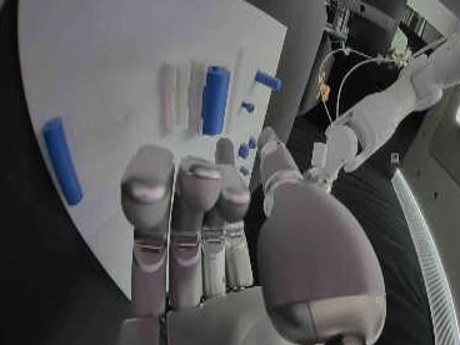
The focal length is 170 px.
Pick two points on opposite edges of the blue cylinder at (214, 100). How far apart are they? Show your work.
True size ≈ 2.5 cm
Endpoints: (203, 99), (227, 102)
Apparent size = √((227 − 203)² + (102 − 99)²) = 24 px
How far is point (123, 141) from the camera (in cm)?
12.0
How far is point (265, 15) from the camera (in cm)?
20.6
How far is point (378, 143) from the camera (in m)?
0.317
